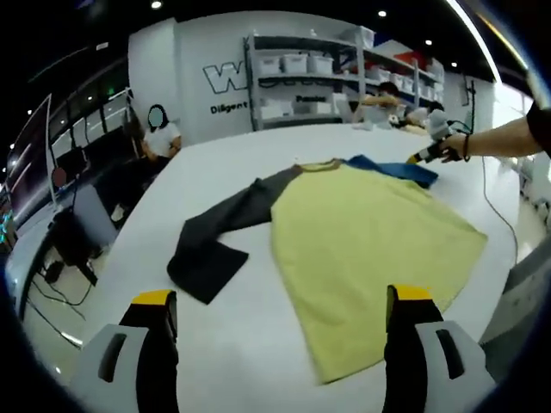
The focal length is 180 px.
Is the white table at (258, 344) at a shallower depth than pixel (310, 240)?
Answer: yep
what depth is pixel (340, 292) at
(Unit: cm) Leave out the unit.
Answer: 17.6
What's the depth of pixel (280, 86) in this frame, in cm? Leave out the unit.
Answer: 231.7
